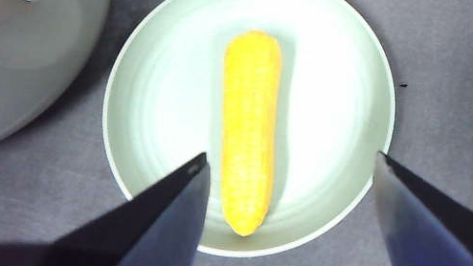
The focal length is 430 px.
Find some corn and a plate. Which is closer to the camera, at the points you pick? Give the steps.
Corn: at (249, 130), depth ≈ 27.3 cm
Plate: at (161, 33), depth ≈ 32.0 cm
Depths: 27.3 < 32.0
Closer to the camera: corn
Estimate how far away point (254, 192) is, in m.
0.265
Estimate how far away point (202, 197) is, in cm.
11.9
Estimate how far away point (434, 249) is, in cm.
9.1
